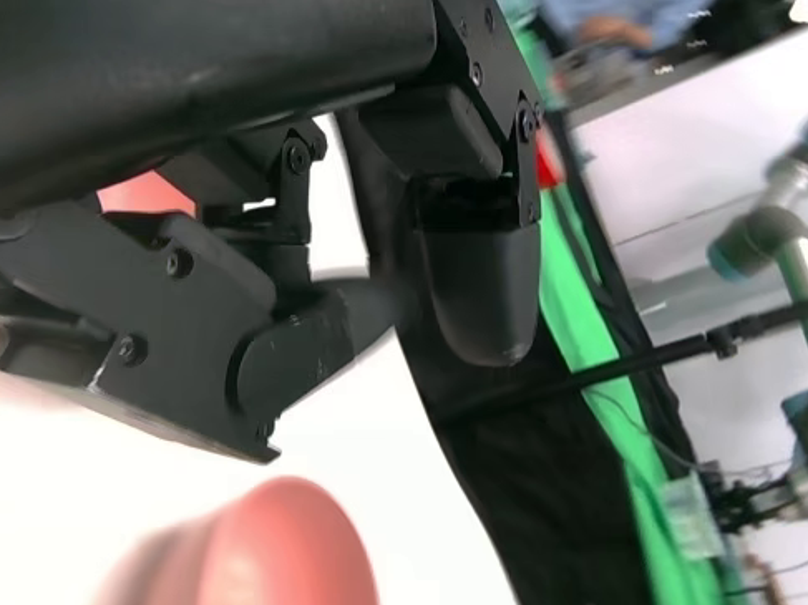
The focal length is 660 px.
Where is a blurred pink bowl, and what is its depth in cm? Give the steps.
Pixel: (249, 567)
Endpoints: (128, 554), (367, 554)
Size in pixels = 367 − 128 = 239 px
Physical size ≈ 10.2 cm
Distance = focal length × physical size / size in pixels = 660 × 10.2 / 239 = 28.2 cm
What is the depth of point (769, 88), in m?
2.042
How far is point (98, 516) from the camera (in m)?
0.260
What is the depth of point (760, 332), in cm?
78.9
